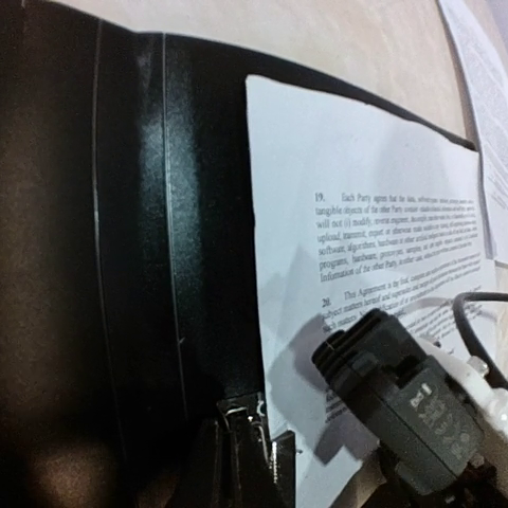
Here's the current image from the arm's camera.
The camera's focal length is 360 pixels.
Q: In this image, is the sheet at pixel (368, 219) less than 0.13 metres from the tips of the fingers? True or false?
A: True
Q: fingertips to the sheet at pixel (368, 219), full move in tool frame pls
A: Right: 0.056 metres, up: 0.041 metres, forward: 0.065 metres
